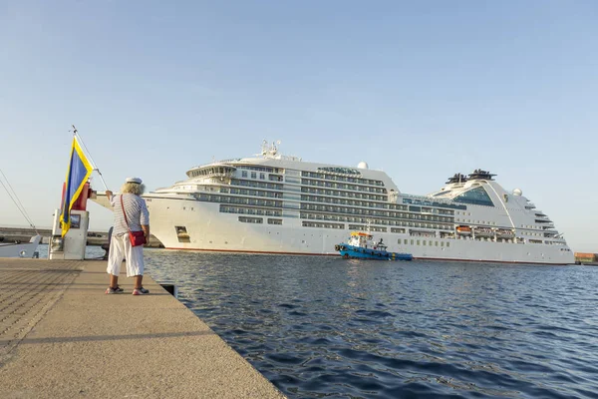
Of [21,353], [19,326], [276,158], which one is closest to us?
[21,353]

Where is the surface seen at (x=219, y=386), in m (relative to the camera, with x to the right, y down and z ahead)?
(-0.54, 1.28, 2.61)

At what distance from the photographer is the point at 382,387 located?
5.93 meters

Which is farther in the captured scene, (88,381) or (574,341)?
(574,341)

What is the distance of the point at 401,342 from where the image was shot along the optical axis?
8.78 m

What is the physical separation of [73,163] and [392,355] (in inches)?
431

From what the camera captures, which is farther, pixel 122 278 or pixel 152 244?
pixel 152 244

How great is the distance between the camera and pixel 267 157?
58531mm

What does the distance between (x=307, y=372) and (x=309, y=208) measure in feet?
166

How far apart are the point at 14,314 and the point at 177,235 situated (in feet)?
146

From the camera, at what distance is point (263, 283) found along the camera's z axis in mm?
18406

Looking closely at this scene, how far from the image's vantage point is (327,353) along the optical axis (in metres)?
7.46

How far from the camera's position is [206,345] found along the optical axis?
369 cm

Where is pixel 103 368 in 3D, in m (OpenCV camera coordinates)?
(-1.50, 1.29, 2.92)

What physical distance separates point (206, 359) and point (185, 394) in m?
0.75

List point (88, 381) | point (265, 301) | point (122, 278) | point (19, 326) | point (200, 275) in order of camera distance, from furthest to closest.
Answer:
point (200, 275) → point (265, 301) → point (122, 278) → point (19, 326) → point (88, 381)

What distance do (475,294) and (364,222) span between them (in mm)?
41052

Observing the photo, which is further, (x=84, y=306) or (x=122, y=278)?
(x=122, y=278)

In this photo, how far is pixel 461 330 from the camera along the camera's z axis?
10547 mm

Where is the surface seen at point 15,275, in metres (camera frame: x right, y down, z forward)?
(-6.56, 1.76, 8.86)

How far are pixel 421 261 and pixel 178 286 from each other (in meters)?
48.7

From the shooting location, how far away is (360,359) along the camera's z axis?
7238mm

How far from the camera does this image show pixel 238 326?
29.8 ft
